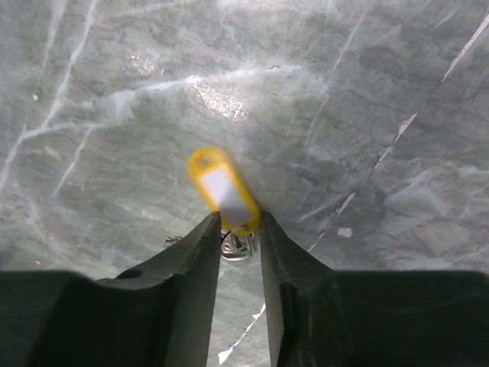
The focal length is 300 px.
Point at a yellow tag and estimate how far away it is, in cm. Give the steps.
Position in the image: (212, 172)
Opposite edges: (199, 149), (248, 234)
Apparent size = √((248 − 199)² + (234 − 149)²) = 98 px
Physical size ≈ 4.9 cm
Distance from the camera = focal length × physical size ÷ apparent size = 300 × 4.9 ÷ 98 = 15.0 cm
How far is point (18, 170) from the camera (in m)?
0.171
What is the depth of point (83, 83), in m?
0.137
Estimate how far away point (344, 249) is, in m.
0.149
